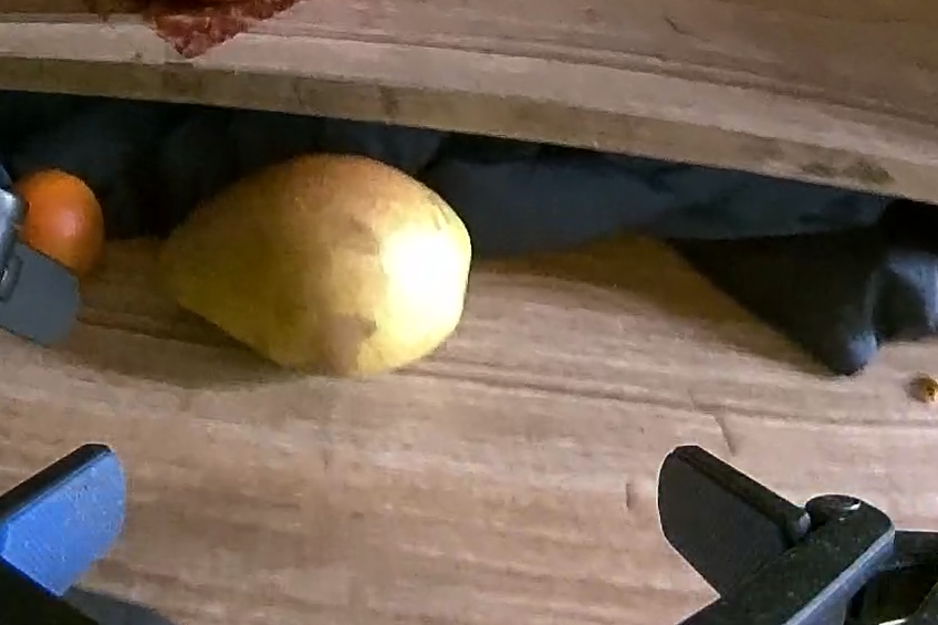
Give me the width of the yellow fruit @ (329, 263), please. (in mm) 64 mm
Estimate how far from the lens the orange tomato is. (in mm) 209 mm
